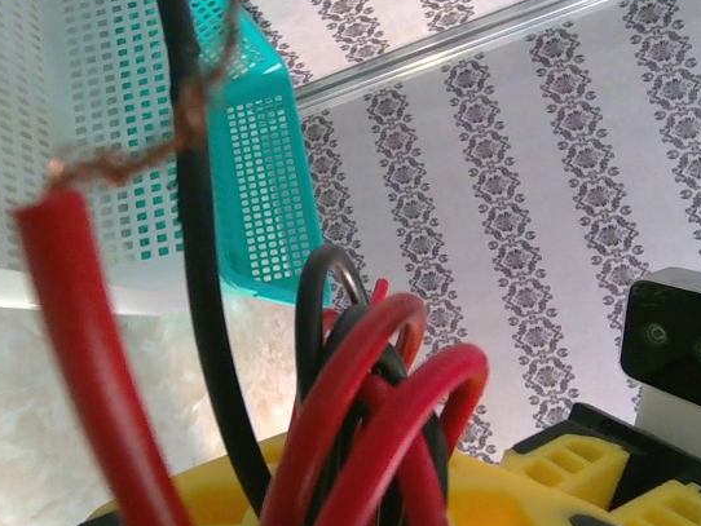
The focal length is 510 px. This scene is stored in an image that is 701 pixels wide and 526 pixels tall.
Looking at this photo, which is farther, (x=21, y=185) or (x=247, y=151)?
(x=247, y=151)

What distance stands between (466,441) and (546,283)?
0.27 meters

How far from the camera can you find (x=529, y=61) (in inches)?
31.04

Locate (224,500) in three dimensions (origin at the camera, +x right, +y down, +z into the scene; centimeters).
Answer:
(-1.8, 3.4, 7.2)

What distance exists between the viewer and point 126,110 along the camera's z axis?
1.452ft

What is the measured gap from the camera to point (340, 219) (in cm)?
86.4

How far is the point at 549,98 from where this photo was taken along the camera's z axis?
0.78m

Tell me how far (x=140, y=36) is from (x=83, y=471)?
365 millimetres

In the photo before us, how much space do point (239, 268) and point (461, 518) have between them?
59.0 centimetres

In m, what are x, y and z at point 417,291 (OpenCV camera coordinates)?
(0.106, 0.046, 0.814)

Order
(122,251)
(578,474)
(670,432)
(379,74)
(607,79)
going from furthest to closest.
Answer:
(379,74)
(607,79)
(122,251)
(670,432)
(578,474)

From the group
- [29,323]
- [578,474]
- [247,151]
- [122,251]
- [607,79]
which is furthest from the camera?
[607,79]

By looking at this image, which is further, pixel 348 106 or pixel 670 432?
pixel 348 106

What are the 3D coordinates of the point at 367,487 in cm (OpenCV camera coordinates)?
(0.2, 2.4, 5.3)

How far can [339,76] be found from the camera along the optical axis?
33.51 inches

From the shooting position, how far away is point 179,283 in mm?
410

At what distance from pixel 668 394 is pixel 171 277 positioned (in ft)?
1.14

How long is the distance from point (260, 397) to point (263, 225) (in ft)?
0.73

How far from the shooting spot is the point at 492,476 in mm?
74

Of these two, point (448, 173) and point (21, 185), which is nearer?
point (21, 185)

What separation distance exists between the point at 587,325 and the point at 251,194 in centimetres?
51.3

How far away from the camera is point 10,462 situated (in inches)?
12.07

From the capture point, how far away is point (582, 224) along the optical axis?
747 mm
